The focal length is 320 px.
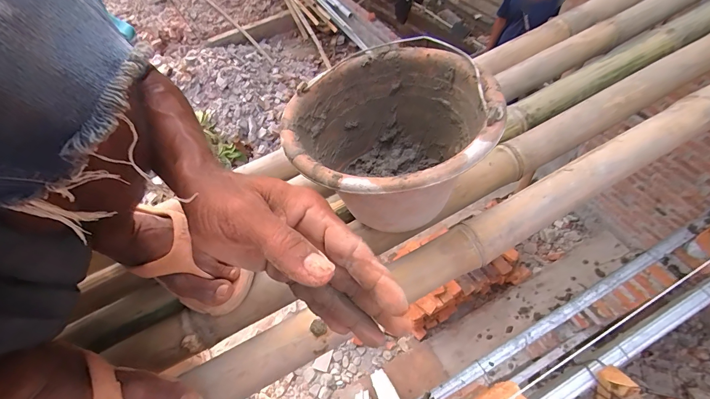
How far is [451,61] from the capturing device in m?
0.404

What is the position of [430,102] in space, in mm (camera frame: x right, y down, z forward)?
(104, -135, 448)

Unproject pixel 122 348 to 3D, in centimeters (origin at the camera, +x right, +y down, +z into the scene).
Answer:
(-29.9, 19.2, 41.5)

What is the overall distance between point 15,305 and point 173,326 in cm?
16.8

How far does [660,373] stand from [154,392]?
275.3 cm

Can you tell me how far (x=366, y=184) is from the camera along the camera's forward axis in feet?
0.987

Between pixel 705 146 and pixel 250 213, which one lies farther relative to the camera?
pixel 705 146

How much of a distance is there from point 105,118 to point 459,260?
39.5 cm

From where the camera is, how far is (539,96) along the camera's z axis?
1.856 ft

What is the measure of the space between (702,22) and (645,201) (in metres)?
1.912

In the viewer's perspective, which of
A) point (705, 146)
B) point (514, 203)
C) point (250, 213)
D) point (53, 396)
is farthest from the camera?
point (705, 146)

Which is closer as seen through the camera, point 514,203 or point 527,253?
point 514,203

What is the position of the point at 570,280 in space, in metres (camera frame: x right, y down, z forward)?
(1.488, 0.563, 2.232)

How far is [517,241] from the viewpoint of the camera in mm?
451

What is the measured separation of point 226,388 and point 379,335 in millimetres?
266

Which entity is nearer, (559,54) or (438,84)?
(438,84)

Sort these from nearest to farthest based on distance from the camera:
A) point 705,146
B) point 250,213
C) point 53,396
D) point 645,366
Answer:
point 250,213 < point 53,396 < point 705,146 < point 645,366

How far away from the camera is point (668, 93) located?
1.874ft

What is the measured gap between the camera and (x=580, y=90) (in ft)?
1.891

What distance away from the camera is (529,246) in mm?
2523

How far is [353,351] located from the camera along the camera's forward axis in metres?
2.214

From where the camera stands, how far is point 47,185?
0.571 feet

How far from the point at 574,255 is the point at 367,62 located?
2.592 m
